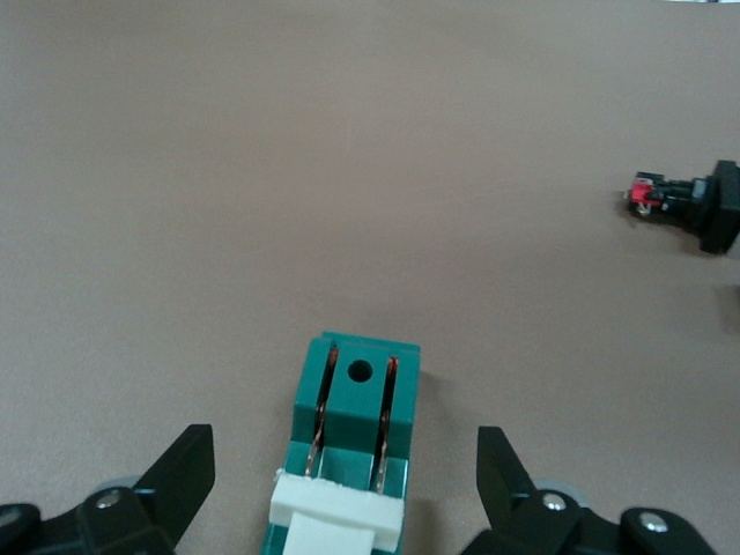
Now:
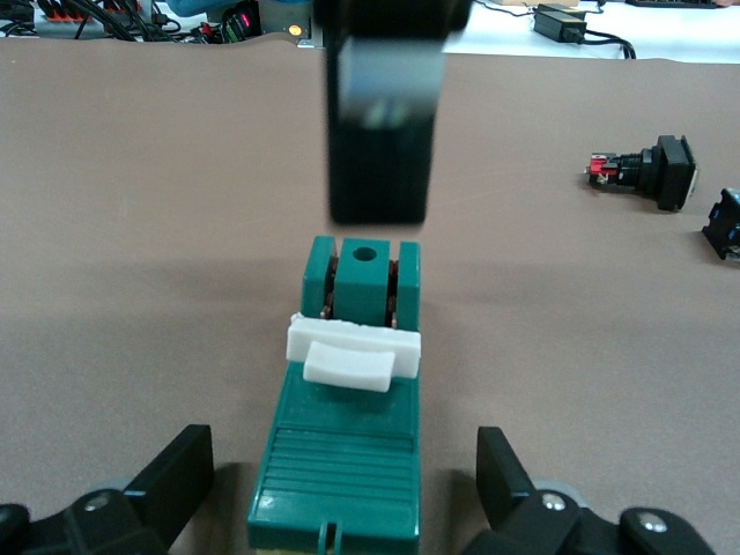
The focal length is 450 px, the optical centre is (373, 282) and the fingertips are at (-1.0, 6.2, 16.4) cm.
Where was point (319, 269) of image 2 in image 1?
[312, 392]
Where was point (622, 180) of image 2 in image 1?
[665, 211]
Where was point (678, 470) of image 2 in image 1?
out of view
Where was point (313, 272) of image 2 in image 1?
[306, 396]
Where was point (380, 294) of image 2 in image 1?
[372, 425]
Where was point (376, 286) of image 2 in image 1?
[368, 419]
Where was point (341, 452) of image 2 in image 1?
out of view
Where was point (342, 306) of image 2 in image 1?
[333, 435]
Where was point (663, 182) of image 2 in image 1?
[711, 221]
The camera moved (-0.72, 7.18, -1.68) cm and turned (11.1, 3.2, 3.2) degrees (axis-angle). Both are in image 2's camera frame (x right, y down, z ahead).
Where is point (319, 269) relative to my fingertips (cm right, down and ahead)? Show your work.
In image 1: (312, 392)
Lens distortion: small
With the camera's turn undone = (312, 392) rotated by (-11.1, -3.2, -3.2) degrees = (290, 496)
Parallax in y = 496 - 269 = 227 px
Pixels from centre = 496 - 282 = 214 px
Depth = (focal length · move down - pixels from centre · move ahead) / parallax = (450 · 7.18 - 214 · (-1.68)) / 227 = (3231 - (-359.52)) / 227 = 3590.52 / 227 = 15.8 cm
Right of the camera = (x - centre x) · depth / focal length = (319 - 373) · 15.8 / 450 = -1.9 cm
Down from the camera = (y - centre y) · depth / focal length = (269 - 282) · 15.8 / 450 = -0.5 cm
From the fingertips = (right, down, depth) - fingertips = (-1.9, -0.5, 15.8) - (-1.0, 6.2, 16.4) = (-0.9, -6.7, -0.6) cm
Would the fingertips close on that exact spot? no
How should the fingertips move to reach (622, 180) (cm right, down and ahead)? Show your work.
In image 1: (665, 211)
Lens distortion: small
With the camera's turn undone = (665, 211) rotated by (-11.1, -3.2, -3.2) degrees = (625, 285)
Parallax in y = 285 - 180 = 105 px
Pixels from centre = 285 - 282 = 3 px
Depth = (focal length · move down - pixels from centre · move ahead) / parallax = (450 · 7.18 - 3 · (-1.68)) / 105 = (3231 - (-5.04)) / 105 = 3236.04 / 105 = 30.8 cm
Right of the camera ≈ 17.2 cm
Down from the camera ≈ -7.1 cm
From the fingertips = (right, down, depth) - fingertips = (17.2, -7.1, 30.8) - (-1.0, 6.2, 16.4) = (18.2, -13.3, 14.4) cm
Would the fingertips close on that exact spot? no
